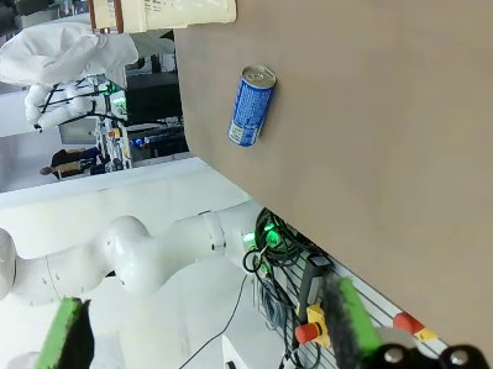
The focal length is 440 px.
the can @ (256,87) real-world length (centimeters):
13.3
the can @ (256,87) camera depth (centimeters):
62.8
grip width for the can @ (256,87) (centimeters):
5.1
